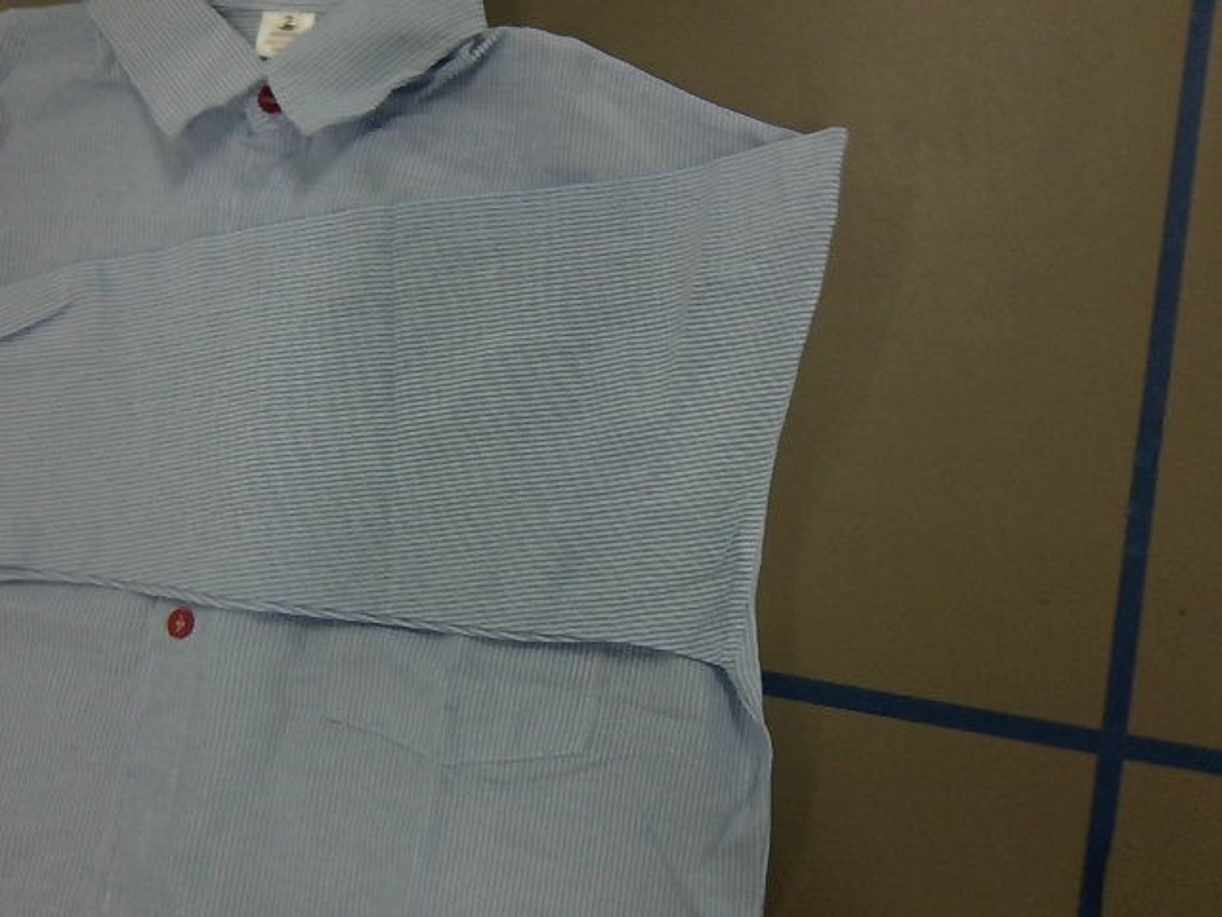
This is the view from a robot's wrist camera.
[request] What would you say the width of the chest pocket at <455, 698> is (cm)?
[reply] About 5.2 centimetres.
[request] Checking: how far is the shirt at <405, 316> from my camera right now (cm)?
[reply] About 38.7 centimetres.
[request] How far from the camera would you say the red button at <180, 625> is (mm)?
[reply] About 374 millimetres.
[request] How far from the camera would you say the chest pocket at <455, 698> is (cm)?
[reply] About 36.1 centimetres.
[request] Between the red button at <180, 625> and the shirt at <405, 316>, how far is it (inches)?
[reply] About 6.4 inches.
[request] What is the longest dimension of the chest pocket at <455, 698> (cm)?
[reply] About 11.5 centimetres.
